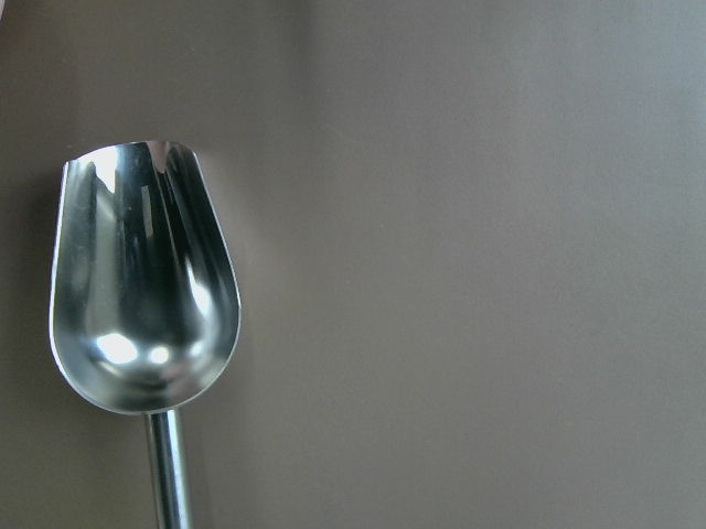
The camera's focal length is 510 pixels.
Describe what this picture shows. A shiny metal scoop with a thin handle lies on a plain, dull grey-brown surface.
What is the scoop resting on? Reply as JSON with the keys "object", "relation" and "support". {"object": "scoop", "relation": "on", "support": "plain flat surface"}
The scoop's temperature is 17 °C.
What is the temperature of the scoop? The scoop's temperature is 17 °C.
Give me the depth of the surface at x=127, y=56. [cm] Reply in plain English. It's about 28.5 cm away.
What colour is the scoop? Silver
